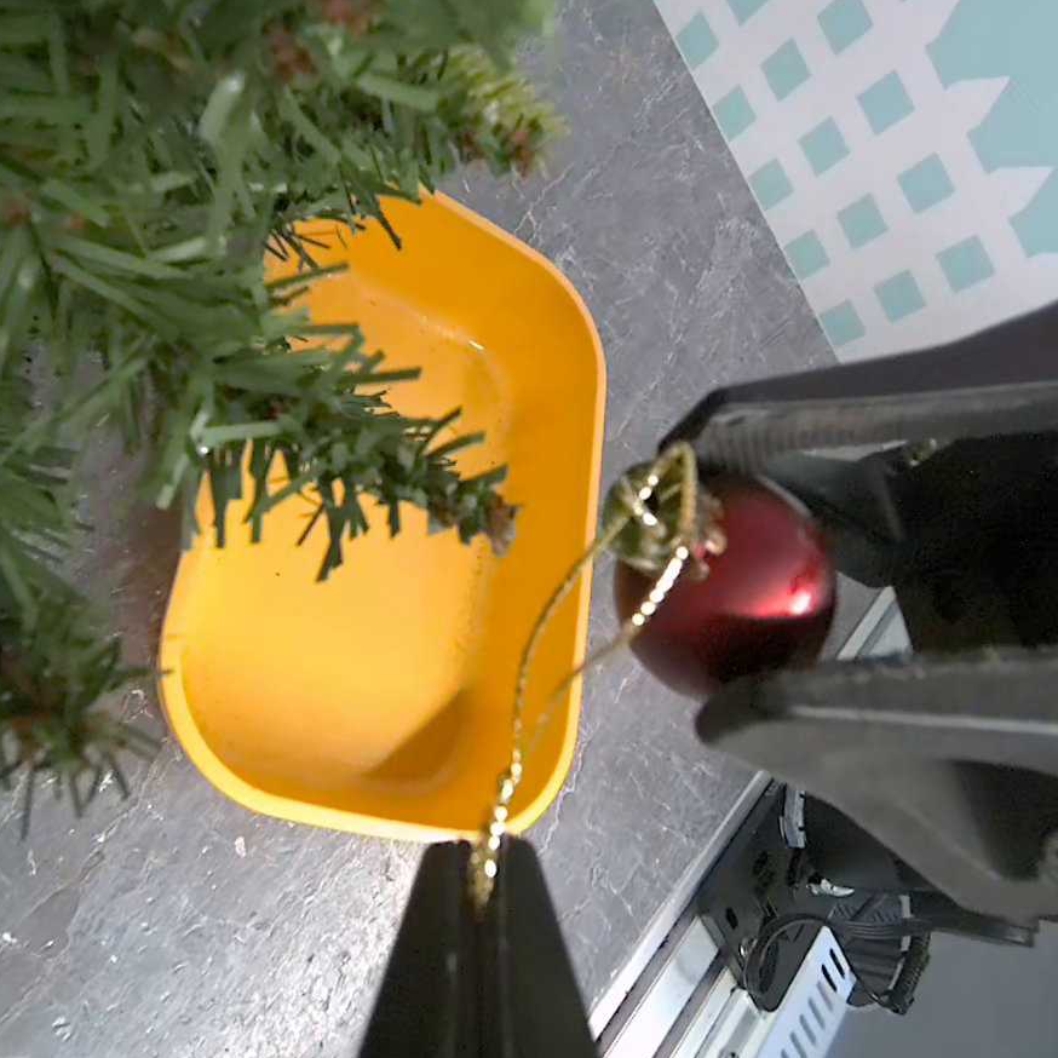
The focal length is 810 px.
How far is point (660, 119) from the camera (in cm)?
58.2
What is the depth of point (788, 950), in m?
0.429
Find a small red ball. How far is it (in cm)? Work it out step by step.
Location: (743, 616)
Edges: (702, 699), (792, 499)
Span in pixels = sqrt((792 - 702)^2 + (699 - 499)^2) = 219 px
True span ≈ 2.5 cm
Depth = focal length * true span / span in pixels = 810 * 2.5 / 219 = 9.2 cm
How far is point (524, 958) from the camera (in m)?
0.076
